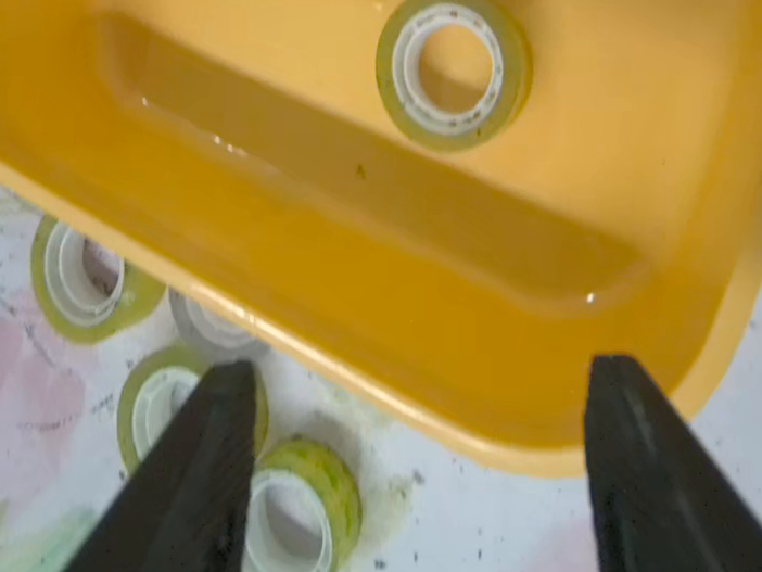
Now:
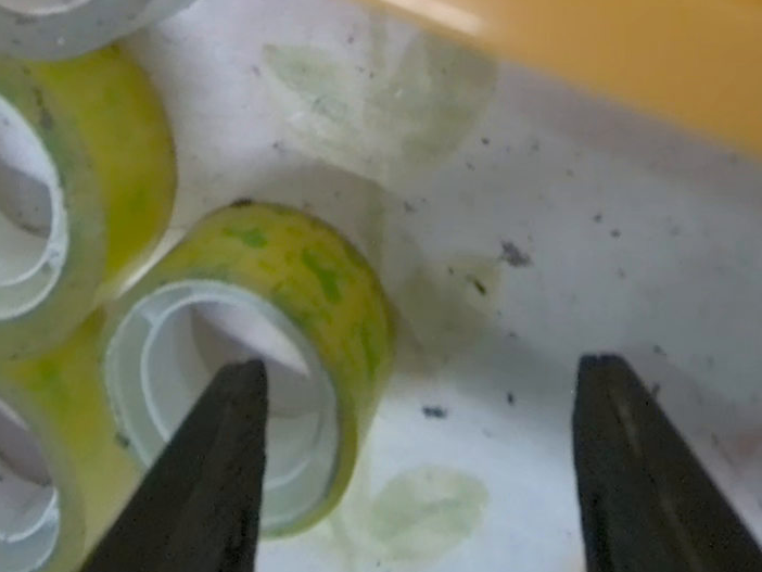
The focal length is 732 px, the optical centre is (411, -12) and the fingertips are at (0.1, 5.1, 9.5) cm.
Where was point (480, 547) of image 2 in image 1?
out of view
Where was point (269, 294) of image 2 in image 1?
[306, 481]
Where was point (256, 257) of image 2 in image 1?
[302, 463]
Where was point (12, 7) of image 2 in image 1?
[215, 341]
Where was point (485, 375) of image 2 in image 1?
[404, 543]
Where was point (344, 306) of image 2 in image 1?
[338, 492]
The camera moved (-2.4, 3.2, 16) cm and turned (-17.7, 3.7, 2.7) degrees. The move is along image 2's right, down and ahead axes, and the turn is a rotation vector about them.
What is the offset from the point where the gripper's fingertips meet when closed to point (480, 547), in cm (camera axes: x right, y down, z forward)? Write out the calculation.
In image 1: out of view, so can't triangulate
Estimated depth ≈ 11.6 cm
Right of the camera ≈ 1.1 cm
Down from the camera ≈ 8.3 cm
From the fingertips = (right, down, depth) - fingertips = (1.1, 8.3, 11.6) - (0.1, 5.1, 9.5) = (1.0, 3.2, 2.1) cm
Between the fingers? no
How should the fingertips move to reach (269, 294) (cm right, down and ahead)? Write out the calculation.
In image 1: (306, 481)
Lens distortion: small, but non-square pixels can throw off triangulation
Estimated depth ≈ 9.6 cm
Right of the camera ≈ -1.9 cm
Down from the camera ≈ 3.7 cm
From the fingertips = (right, down, depth) - fingertips = (-1.9, 3.7, 9.6) - (0.1, 5.1, 9.5) = (-2.0, -1.4, 0.1) cm
Between the fingers? maybe
